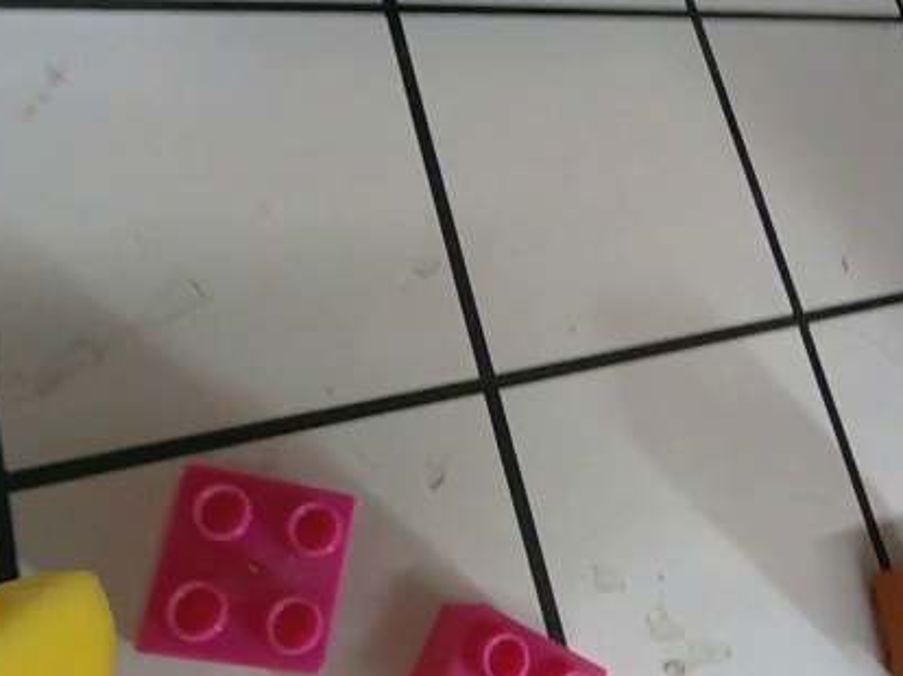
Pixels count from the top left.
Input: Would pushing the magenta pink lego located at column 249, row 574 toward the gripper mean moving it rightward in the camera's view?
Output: yes
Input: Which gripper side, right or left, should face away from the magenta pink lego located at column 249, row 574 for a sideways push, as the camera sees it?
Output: right
